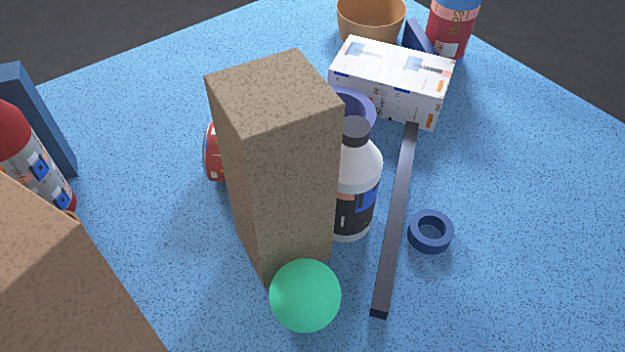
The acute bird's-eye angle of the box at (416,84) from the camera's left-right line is 22 deg.
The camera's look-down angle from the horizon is 51 deg.
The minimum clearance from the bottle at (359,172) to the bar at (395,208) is 17 mm.
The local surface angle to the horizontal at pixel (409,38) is 90 deg.
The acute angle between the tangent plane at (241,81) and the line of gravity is 90 deg.
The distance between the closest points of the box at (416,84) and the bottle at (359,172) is 151 mm.
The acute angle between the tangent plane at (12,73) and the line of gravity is 90 deg.
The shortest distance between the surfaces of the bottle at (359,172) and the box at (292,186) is 7 mm.
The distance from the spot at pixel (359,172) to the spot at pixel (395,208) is 114 mm.
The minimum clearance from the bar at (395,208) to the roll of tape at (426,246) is 7 mm.
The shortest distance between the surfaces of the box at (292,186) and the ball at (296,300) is 5 mm.
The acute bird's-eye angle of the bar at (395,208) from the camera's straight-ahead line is 14 deg.
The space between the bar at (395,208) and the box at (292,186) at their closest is 53 mm.
